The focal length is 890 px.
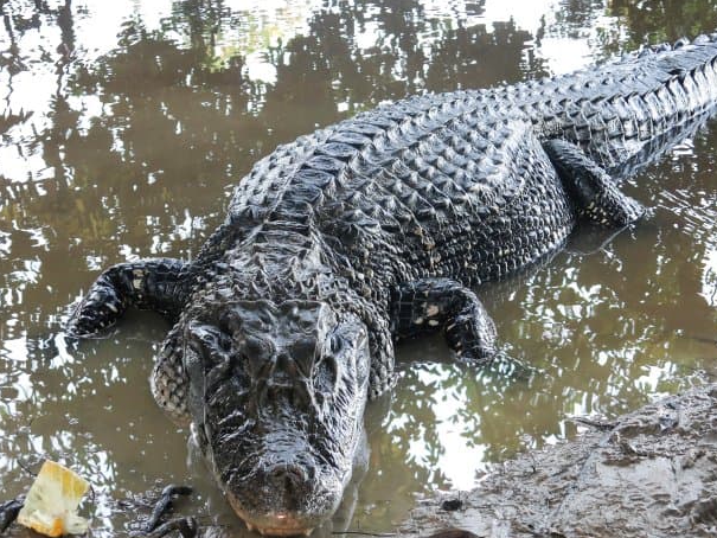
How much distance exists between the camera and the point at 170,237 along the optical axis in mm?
5227

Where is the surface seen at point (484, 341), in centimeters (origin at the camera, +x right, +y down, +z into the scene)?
(58, 33, 409)

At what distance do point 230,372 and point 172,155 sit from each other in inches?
143

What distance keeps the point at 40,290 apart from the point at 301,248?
1.64 metres

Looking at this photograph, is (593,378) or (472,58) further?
(472,58)

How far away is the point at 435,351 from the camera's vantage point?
425 cm

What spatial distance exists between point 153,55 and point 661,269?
19.2 ft

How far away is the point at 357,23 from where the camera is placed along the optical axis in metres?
9.77

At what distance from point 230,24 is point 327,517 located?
8.19 metres

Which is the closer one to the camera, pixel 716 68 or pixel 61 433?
pixel 61 433

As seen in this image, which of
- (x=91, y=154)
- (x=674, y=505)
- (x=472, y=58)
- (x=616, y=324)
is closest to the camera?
(x=674, y=505)

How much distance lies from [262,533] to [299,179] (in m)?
2.09

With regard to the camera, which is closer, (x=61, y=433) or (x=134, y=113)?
(x=61, y=433)

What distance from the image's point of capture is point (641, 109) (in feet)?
20.8

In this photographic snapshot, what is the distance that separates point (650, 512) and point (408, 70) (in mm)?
5978

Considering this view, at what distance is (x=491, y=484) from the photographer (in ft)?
10.5

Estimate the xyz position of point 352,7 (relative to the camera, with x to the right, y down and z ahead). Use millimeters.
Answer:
(-68, -3033, 10428)

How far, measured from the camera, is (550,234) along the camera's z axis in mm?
5174

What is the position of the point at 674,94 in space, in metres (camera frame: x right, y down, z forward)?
(2.39, -1.32, 6.75)

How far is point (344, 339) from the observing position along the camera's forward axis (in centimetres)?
343

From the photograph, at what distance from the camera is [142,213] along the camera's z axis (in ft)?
18.2

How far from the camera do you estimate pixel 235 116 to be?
23.3ft

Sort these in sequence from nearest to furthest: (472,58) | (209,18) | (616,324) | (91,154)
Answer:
(616,324) < (91,154) < (472,58) < (209,18)
